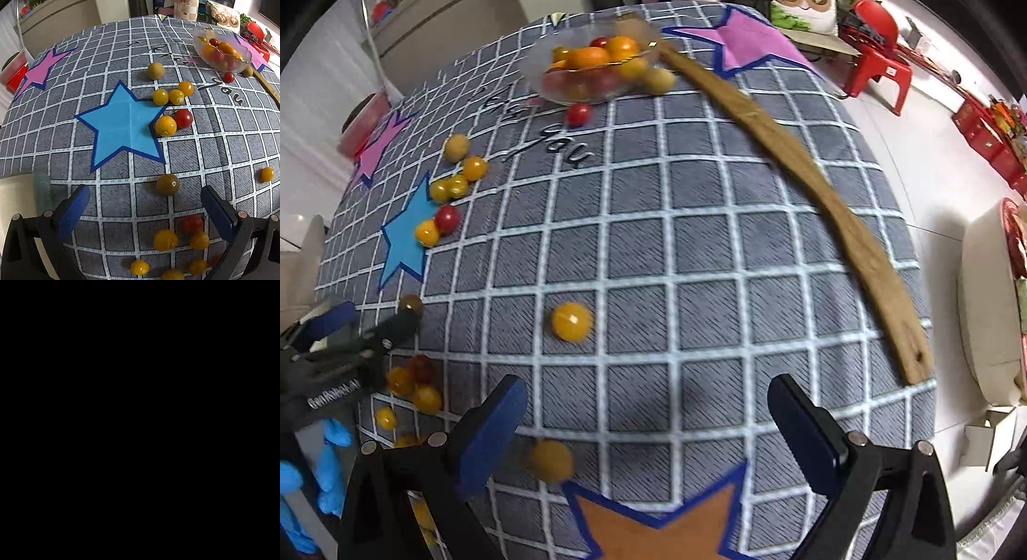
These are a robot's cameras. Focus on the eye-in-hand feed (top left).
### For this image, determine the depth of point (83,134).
Somewhere near 16.5 centimetres.

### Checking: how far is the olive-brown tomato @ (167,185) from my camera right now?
It's about 12.0 centimetres away.

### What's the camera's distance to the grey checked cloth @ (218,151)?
14.1 centimetres or so.

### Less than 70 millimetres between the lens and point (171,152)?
no

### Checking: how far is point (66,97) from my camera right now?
Depth: 19.5 centimetres.

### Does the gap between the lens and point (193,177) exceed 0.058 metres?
yes

